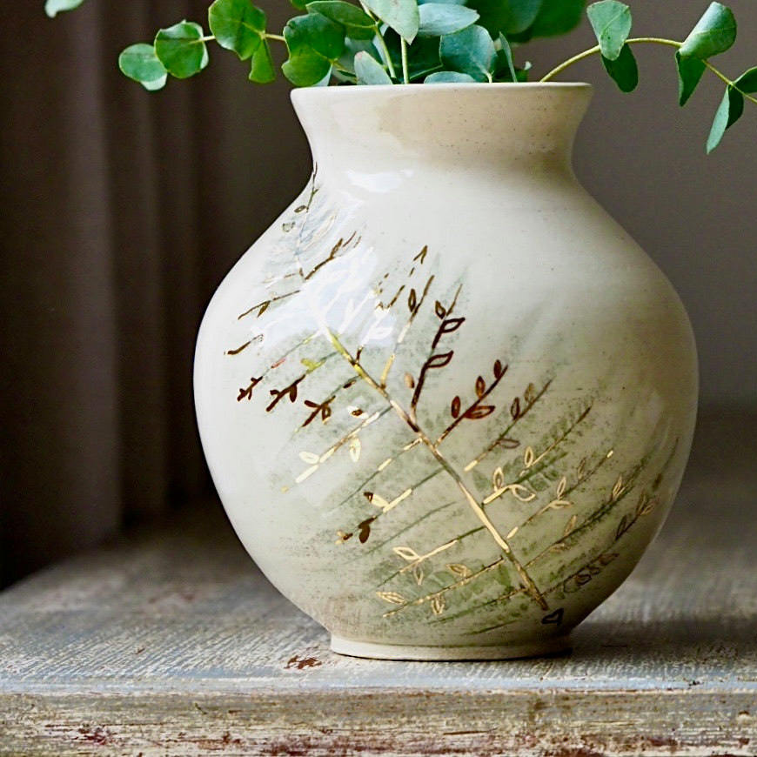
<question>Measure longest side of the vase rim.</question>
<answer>12.3 cm</answer>
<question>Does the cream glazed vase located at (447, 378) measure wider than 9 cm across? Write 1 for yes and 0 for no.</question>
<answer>1</answer>
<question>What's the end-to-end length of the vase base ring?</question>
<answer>9.8 cm</answer>
